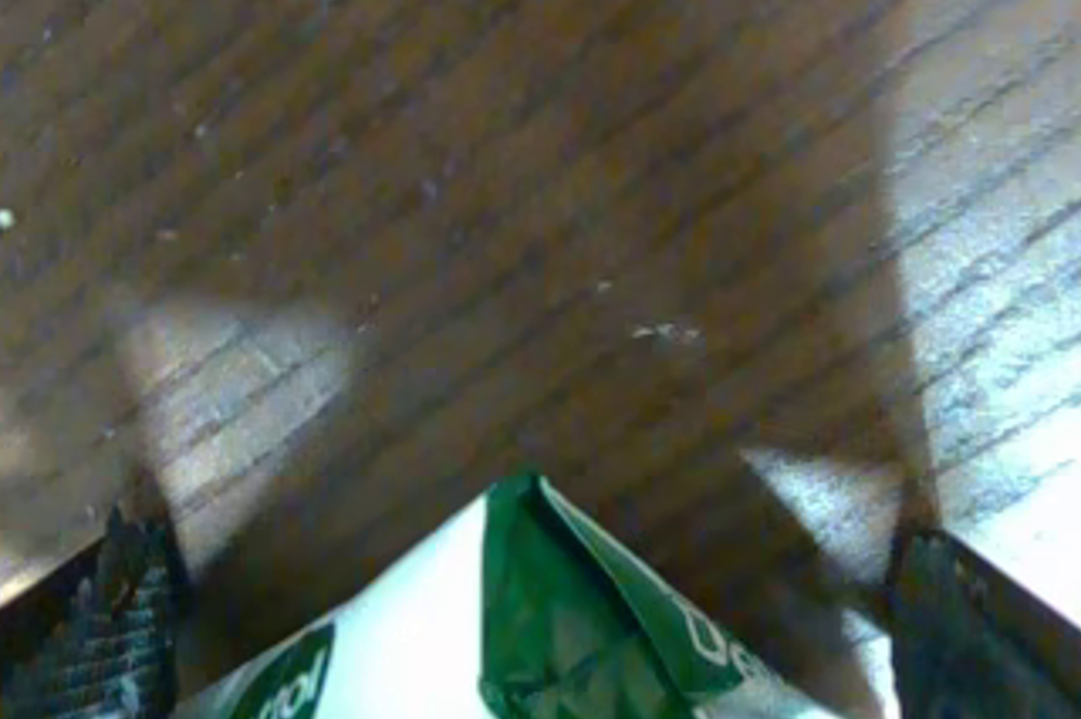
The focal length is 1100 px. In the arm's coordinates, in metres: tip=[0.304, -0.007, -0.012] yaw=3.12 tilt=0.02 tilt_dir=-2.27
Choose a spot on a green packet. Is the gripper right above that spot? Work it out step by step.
Green packet: pixel (518, 690)
Spot straight below the gripper: (531, 593)
Error right in the picture ≈ -0.001 m
Error up in the picture ≈ 0.015 m (measured parallel to the ground, though from here the point appears below the landing spot)
Picture right, in the arm's axes = (cos(yaw), sin(yaw)) = (cos(3.12), sin(3.12)) = (-1.000, 0.022)
Picture up, in the arm's axes = (-sin(yaw), cos(yaw)) = (-0.022, -1.000)
Move = error right × picture right + error up × picture up = -0.001 × (-1.000, 0.022) + 0.015 × (-0.022, -1.000) = (0.001, -0.015) m
New position = tip + move = (0.304, -0.007) + (0.001, -0.015) = (0.305, -0.022) m
Length of the move = √(0.001² + (-0.015)²) = 0.015 m
Lined up (within 0.02 m)? 0.015 < 0.02, so yes
